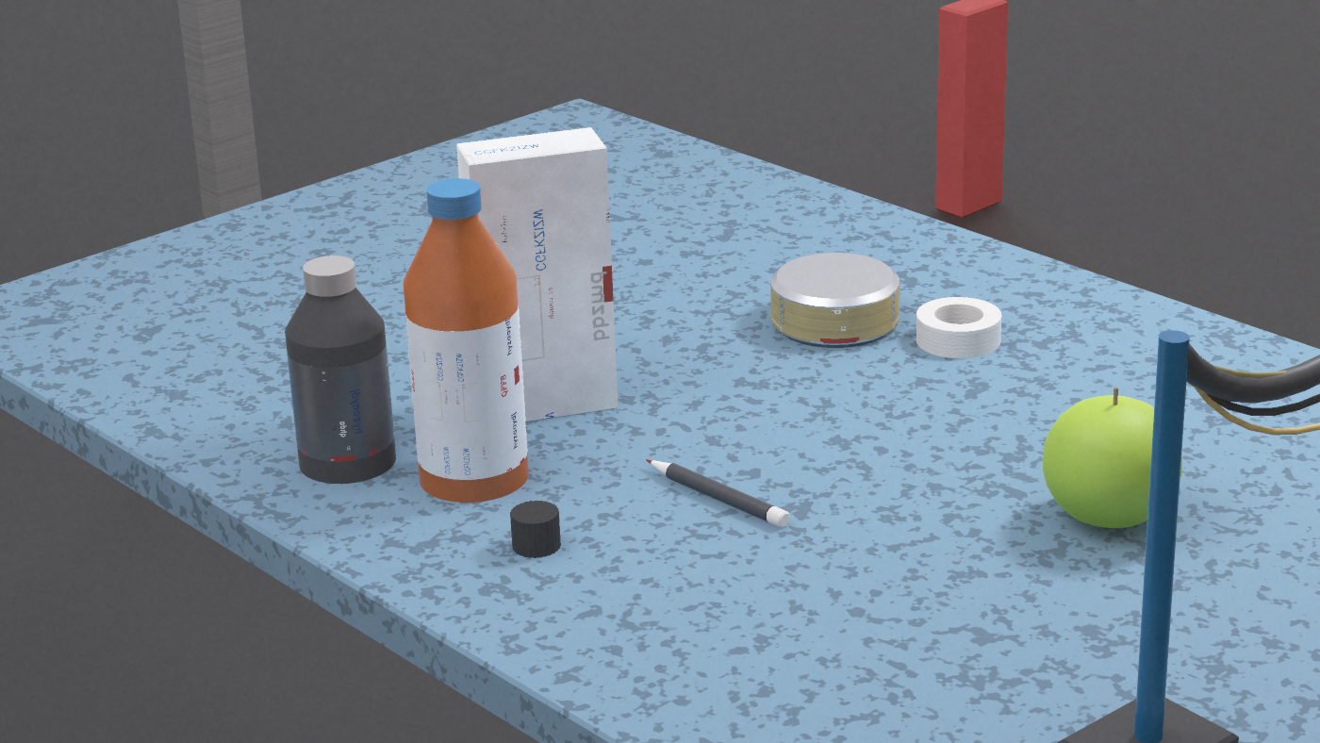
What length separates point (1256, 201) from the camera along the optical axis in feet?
12.164

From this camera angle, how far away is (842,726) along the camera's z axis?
3.939ft

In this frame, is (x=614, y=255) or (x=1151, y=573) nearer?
(x=1151, y=573)

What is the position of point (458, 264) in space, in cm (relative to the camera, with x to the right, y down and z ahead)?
(-11.2, -6.0, 136.8)

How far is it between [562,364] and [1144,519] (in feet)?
1.216

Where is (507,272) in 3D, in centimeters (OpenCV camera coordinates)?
(-8.6, -5.6, 138.6)

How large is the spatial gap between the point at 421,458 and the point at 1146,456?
41.4cm

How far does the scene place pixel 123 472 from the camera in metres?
1.512

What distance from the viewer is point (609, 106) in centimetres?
419.5

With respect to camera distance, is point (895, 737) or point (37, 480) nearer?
point (895, 737)

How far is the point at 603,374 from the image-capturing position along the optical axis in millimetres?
1514

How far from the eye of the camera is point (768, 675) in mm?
1244

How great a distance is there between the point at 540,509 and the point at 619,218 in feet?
1.605

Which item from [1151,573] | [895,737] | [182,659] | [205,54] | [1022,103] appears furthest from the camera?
[1022,103]

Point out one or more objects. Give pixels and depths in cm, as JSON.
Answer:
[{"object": "pen", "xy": [723, 493], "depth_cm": 140.5}]

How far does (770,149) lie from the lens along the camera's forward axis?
397.7cm

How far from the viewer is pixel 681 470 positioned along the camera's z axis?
142.9cm

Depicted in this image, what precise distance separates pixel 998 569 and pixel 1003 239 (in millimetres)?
2314
